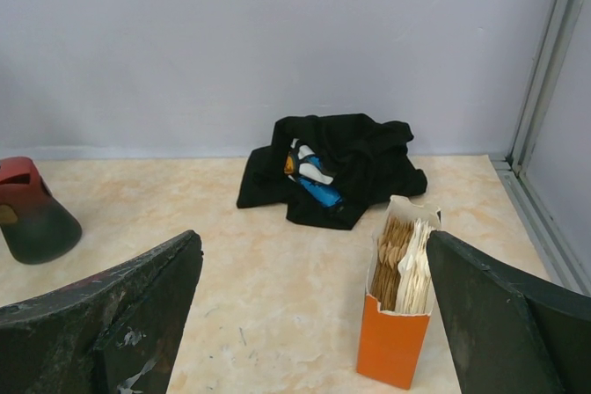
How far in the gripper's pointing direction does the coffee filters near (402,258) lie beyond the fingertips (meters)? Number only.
0.102
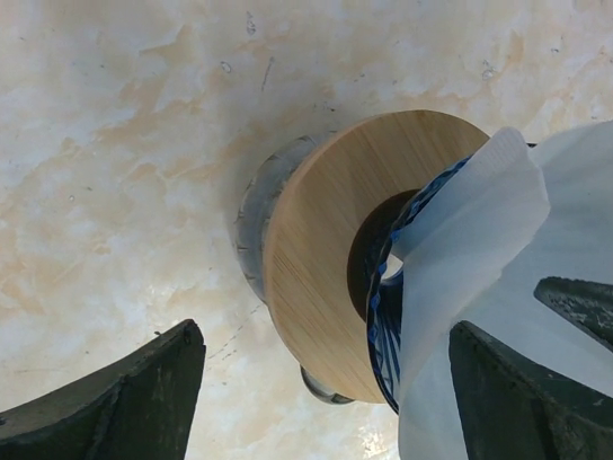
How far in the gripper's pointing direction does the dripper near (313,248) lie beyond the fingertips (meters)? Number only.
0.039
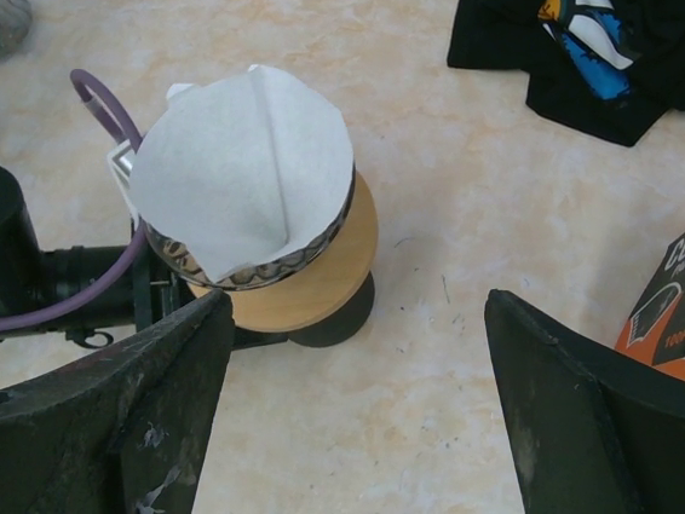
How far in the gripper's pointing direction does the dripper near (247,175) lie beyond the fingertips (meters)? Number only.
0.107
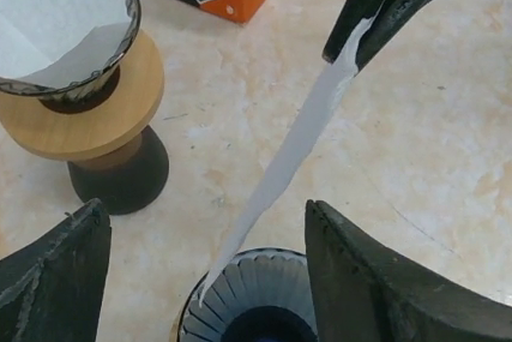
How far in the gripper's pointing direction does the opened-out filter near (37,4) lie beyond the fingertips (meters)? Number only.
0.200
